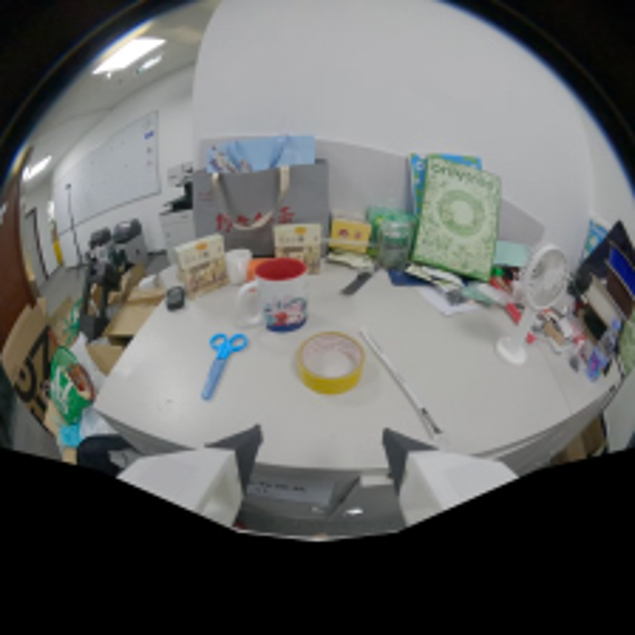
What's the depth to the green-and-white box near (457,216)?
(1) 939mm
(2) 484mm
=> (2) 484mm
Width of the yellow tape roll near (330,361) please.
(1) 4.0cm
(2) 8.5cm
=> (2) 8.5cm
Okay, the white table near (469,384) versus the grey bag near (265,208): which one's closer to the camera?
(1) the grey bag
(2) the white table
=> (2) the white table
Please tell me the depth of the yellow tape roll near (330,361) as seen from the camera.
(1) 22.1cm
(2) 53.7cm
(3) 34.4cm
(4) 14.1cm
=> (3) 34.4cm
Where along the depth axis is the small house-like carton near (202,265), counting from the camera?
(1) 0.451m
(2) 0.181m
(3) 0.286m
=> (1) 0.451m
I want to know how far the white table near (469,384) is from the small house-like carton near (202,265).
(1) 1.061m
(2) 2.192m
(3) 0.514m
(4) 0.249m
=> (3) 0.514m
